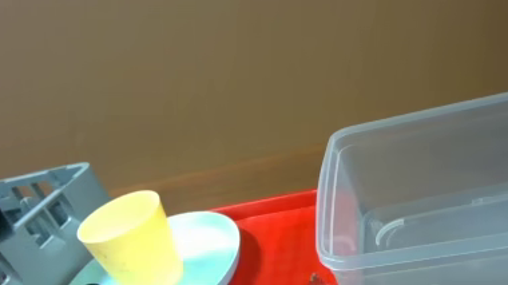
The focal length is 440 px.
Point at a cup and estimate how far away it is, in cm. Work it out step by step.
Location: (124, 234)
Endpoints: (98, 261), (172, 233)
Span in the image = sqrt((172 - 98)^2 + (261 - 233)^2) = 79 px
Physical span ≈ 6.6 cm
Depth = focal length * physical span / span in the image = 440 * 6.6 / 79 = 36.8 cm
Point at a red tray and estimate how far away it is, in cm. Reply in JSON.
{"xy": [278, 261], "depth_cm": 41.4}
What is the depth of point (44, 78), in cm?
62.8
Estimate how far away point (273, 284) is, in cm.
38.7
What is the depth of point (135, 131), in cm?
65.3
